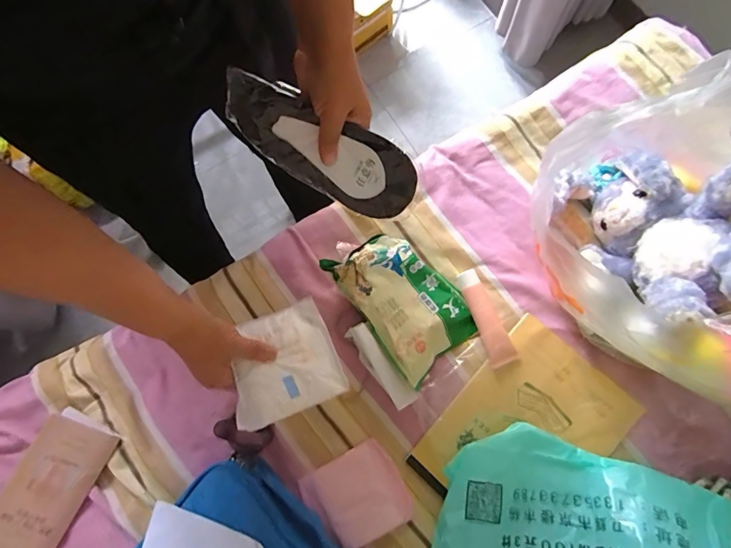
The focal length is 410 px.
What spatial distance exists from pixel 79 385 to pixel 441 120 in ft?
3.654

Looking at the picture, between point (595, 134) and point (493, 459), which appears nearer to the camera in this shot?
point (595, 134)

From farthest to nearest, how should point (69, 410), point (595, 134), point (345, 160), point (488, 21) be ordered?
point (488, 21)
point (69, 410)
point (345, 160)
point (595, 134)

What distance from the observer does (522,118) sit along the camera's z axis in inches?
25.27

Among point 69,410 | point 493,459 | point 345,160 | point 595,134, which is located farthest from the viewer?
point 69,410

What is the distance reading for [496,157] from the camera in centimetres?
63.3

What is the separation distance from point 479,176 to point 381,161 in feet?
0.808

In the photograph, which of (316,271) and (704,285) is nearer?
(704,285)

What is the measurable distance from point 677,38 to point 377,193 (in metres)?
0.618

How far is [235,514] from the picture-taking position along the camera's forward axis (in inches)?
17.01

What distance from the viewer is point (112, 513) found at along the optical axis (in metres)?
0.529

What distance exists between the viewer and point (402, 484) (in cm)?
51.5

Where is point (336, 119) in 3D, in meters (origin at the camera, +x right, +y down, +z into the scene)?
(-0.029, -0.152, 0.405)

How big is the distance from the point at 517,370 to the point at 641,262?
0.201 m

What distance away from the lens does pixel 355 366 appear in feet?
1.826

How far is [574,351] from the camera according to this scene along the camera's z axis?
55.8cm

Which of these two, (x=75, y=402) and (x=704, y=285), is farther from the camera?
(x=75, y=402)

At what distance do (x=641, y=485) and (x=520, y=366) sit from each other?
0.581 feet

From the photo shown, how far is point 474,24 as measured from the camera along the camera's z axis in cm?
135.5

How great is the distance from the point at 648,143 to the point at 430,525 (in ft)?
1.802

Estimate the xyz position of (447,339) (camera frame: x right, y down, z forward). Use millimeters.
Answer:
(111, 89, 560)

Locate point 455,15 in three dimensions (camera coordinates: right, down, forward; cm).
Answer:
(30.4, -86.9, 139.0)

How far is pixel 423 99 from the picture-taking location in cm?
129.8
